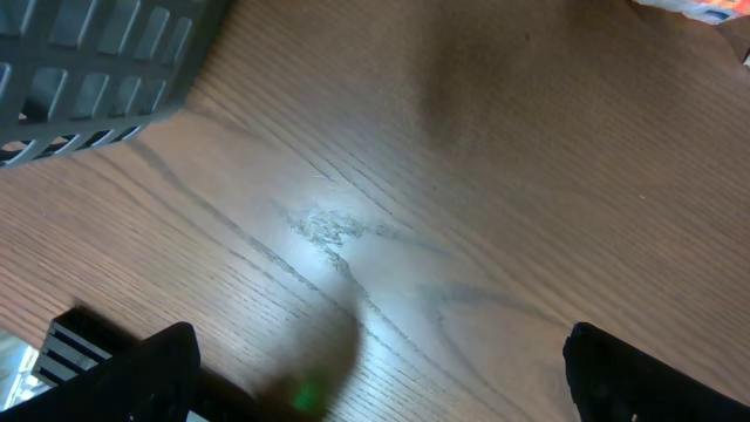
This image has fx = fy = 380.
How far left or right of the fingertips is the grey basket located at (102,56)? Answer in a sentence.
That's 11.5 centimeters to the left.

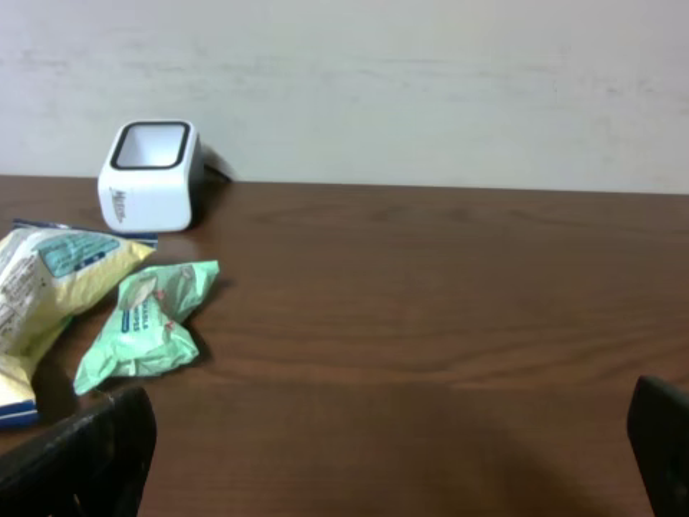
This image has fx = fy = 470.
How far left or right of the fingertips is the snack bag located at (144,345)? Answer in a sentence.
That's 15.7 centimeters to the left.

